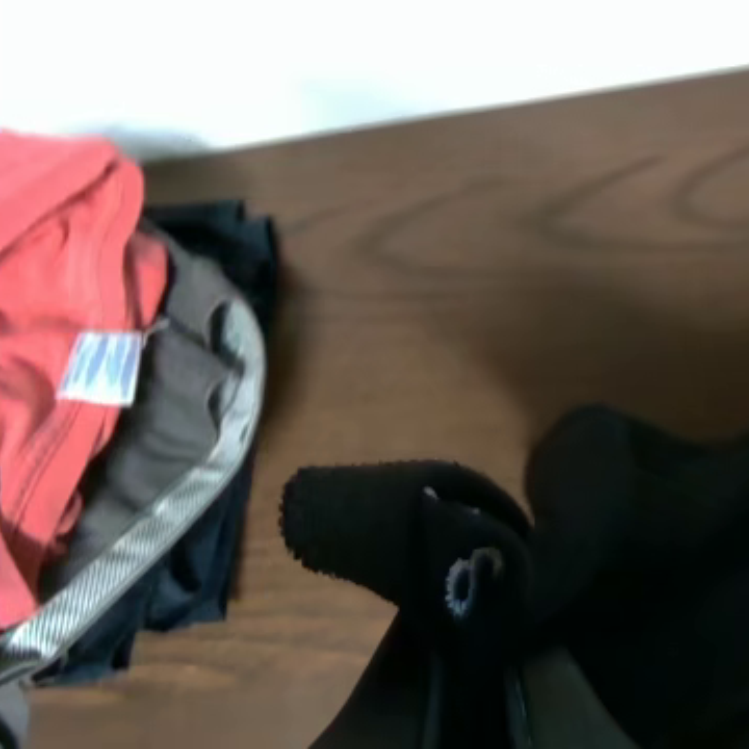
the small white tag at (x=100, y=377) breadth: 3 centimetres
